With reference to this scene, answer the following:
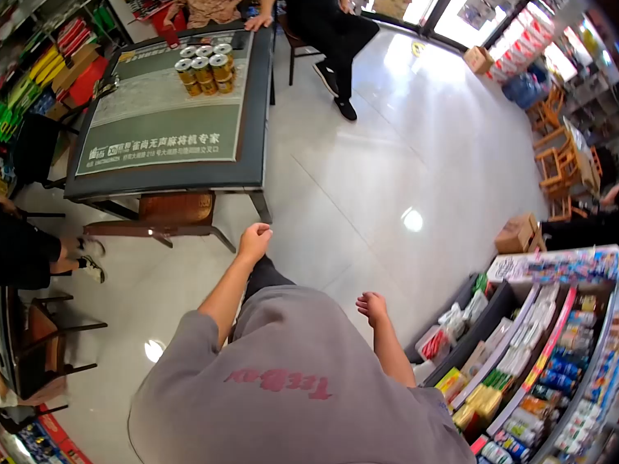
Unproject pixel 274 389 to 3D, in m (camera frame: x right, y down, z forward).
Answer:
(-0.030, 0.148, 0.201)

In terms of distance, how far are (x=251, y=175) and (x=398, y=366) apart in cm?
70.5

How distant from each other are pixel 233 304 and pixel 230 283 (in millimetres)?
44

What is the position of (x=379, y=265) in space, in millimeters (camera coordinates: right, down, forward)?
(445, 210, 1544)

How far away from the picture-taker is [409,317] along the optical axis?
1.492 m

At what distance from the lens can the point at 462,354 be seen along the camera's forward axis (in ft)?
3.617

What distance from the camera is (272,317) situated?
0.422 meters

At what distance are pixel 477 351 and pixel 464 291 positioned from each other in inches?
19.57

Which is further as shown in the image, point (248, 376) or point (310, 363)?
point (310, 363)

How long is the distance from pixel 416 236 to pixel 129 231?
1625mm

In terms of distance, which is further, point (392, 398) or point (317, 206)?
point (317, 206)

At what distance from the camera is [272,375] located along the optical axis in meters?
0.223

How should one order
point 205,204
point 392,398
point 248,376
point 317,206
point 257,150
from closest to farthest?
1. point 248,376
2. point 392,398
3. point 257,150
4. point 205,204
5. point 317,206

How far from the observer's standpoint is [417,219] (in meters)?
1.644

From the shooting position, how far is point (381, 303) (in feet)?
2.286

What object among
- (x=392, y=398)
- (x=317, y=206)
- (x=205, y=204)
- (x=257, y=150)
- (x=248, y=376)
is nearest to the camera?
(x=248, y=376)

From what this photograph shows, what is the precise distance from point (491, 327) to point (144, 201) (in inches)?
81.05

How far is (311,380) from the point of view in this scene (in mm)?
228

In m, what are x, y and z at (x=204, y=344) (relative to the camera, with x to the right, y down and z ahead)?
(-0.141, 0.154, 0.296)

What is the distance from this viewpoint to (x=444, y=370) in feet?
3.686

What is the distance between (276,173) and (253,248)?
41.88 inches

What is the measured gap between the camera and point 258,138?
82.2 centimetres
